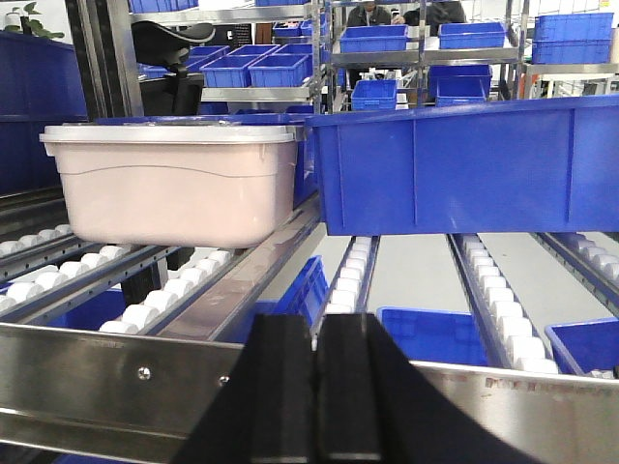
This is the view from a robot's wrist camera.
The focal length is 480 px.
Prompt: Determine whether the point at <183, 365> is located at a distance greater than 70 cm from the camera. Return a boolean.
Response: False

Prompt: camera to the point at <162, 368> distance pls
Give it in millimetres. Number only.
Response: 320

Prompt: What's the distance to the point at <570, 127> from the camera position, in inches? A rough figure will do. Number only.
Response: 23

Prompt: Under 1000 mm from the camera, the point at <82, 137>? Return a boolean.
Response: True

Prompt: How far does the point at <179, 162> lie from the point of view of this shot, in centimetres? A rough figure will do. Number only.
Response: 58

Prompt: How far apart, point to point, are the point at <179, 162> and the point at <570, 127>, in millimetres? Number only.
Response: 468

